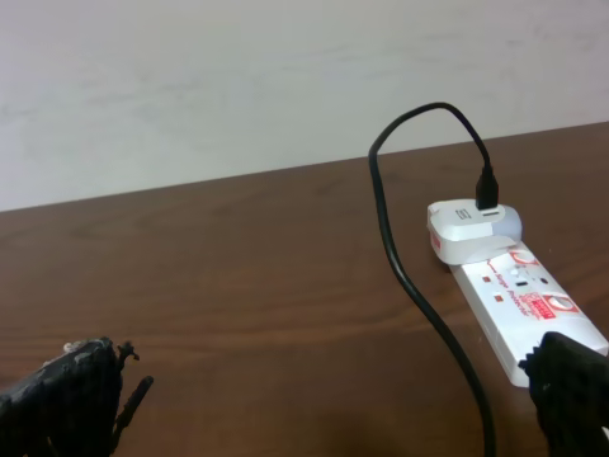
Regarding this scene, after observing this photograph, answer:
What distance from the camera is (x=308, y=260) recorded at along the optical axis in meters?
0.425

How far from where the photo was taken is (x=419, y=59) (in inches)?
21.52

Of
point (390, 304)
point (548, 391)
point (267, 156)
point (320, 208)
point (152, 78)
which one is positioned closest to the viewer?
point (548, 391)

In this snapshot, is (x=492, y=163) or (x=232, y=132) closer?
(x=492, y=163)

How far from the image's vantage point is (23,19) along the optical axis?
52.0 cm

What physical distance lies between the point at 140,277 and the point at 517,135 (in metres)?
0.555

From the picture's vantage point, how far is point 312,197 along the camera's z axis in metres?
0.544

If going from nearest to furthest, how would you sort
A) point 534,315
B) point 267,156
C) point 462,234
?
point 534,315
point 462,234
point 267,156

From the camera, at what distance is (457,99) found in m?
0.576

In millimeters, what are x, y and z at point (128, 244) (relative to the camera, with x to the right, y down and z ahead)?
(-221, 20, 524)

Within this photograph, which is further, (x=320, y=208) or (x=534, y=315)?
(x=320, y=208)

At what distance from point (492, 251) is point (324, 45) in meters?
0.356

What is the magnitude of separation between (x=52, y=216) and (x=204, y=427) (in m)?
0.503

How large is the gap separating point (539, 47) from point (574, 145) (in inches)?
5.52

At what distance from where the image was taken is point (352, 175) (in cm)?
58.0

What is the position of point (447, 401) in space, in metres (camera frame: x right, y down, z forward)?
(0.093, 0.113, 0.265)

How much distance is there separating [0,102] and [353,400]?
60.8 cm

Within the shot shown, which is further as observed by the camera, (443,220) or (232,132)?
(232,132)

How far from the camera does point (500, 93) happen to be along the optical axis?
1.879 feet

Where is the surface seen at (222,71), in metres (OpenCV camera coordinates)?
(-0.109, -0.210, 0.553)

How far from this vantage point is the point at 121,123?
1.930 feet

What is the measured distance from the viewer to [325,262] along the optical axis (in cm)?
41.8

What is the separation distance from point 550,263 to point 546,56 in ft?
1.134
